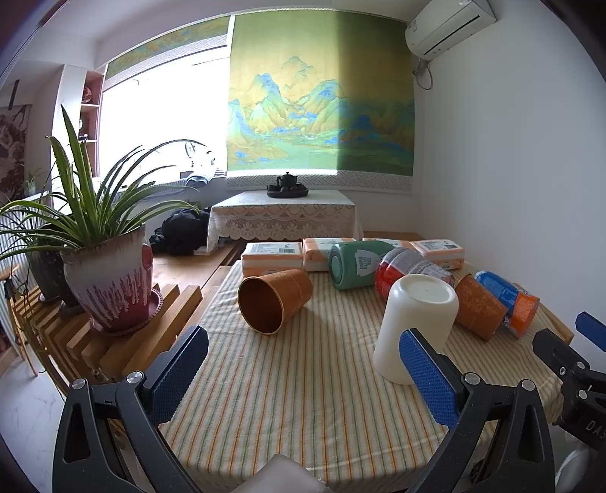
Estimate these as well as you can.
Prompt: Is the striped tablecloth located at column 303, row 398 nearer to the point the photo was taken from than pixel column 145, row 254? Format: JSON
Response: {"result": true}

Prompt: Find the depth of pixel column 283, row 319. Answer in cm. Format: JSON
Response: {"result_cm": 25.7}

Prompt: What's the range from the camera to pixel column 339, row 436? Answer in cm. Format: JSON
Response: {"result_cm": 15.3}

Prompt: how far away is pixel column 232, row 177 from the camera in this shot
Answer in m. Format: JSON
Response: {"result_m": 1.672}

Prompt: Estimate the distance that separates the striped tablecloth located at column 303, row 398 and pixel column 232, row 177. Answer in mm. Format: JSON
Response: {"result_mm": 1751}

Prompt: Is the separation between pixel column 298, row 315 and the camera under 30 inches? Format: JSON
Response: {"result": true}

